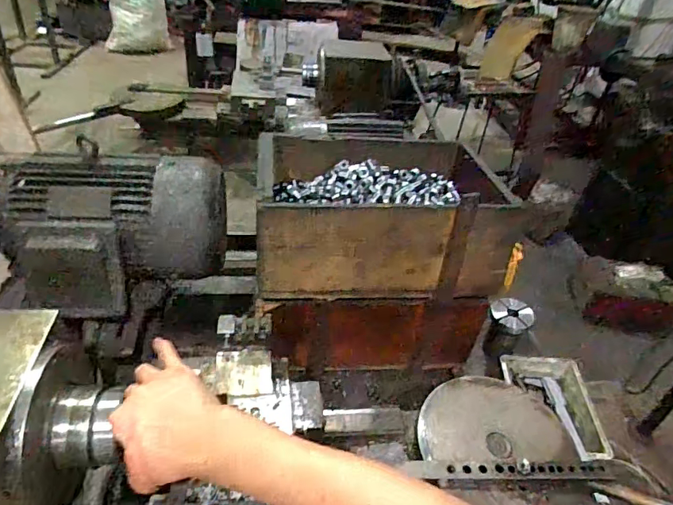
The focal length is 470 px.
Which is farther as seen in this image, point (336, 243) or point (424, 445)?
point (336, 243)

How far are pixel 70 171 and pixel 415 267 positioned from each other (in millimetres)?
506

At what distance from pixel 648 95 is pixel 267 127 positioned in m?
2.136

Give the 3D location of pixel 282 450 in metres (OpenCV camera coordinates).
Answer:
(-0.038, 0.140, 0.332)

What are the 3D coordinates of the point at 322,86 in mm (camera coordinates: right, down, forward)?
(-38, -452, 1278)

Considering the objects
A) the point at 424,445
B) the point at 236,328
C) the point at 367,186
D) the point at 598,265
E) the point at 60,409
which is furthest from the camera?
the point at 598,265

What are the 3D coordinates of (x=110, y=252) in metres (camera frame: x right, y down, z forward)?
(-0.305, 0.000, 0.634)

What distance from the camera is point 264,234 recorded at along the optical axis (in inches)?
23.78

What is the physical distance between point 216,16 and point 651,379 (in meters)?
2.665

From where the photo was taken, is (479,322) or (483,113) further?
(483,113)

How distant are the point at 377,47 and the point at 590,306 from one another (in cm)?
161.1

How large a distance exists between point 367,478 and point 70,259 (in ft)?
1.659

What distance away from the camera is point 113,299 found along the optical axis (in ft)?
2.099

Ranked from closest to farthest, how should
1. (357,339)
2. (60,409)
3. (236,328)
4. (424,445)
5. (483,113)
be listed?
(60,409) → (424,445) → (236,328) → (357,339) → (483,113)

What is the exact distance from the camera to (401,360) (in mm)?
764

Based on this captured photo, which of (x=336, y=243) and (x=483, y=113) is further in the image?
(x=483, y=113)

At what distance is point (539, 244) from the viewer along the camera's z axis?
8.407 ft

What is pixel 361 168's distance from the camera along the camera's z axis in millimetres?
738

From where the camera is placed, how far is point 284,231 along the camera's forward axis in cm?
61.4

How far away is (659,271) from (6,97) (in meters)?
2.189

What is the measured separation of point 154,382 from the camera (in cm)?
39.9

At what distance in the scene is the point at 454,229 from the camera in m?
0.623

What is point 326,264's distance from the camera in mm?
646
